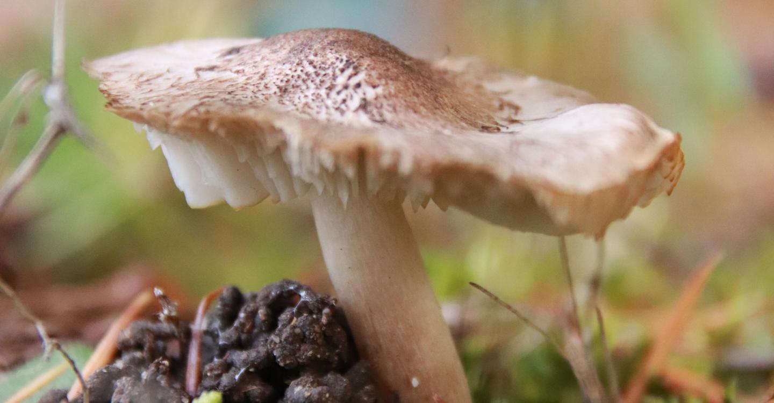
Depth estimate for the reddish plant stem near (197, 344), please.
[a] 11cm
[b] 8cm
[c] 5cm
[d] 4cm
b
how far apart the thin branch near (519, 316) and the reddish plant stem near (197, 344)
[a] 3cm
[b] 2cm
a
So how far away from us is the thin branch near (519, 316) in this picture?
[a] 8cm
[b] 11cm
a
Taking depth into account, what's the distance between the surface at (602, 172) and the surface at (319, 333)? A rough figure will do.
3cm
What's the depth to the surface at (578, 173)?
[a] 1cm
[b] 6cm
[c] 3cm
b
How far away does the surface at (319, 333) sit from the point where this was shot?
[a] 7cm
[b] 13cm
a
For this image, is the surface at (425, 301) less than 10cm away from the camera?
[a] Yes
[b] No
a
